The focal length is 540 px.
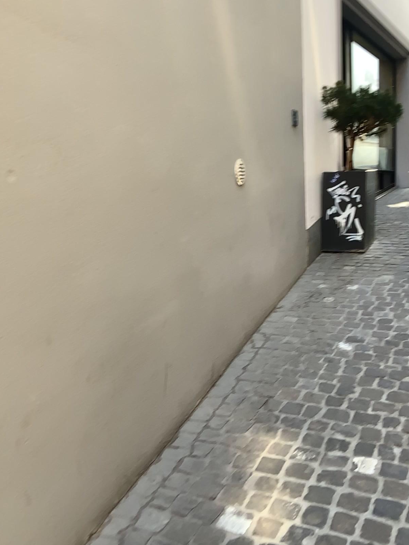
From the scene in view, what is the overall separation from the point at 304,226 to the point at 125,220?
117 inches

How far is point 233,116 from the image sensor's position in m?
3.03

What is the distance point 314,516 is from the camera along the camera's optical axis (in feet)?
5.87

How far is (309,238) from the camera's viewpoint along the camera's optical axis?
193 inches

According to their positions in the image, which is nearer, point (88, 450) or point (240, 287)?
point (88, 450)

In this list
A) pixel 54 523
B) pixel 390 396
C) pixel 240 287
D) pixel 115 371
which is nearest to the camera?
pixel 54 523

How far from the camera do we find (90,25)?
5.79 ft

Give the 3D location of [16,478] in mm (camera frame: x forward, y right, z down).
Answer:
(1500, -509, 558)

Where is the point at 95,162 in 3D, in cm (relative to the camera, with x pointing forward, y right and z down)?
(180, -36, -36)

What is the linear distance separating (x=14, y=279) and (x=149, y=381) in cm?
88

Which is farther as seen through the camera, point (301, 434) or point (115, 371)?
point (301, 434)

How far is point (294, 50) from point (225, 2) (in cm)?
157

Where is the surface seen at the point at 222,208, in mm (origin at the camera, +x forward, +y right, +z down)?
(2888, 98, -342)

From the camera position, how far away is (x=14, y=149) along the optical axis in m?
1.45

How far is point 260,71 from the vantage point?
347 cm

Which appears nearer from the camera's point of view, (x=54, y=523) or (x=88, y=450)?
(x=54, y=523)

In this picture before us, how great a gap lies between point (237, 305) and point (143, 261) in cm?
112

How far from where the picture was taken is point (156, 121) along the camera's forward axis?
219cm

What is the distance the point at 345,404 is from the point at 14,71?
1.89m

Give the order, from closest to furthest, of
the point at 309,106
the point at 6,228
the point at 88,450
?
the point at 6,228, the point at 88,450, the point at 309,106

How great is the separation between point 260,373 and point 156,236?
1.04 m

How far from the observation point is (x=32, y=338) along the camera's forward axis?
1.54 metres

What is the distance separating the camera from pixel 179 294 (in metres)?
2.42
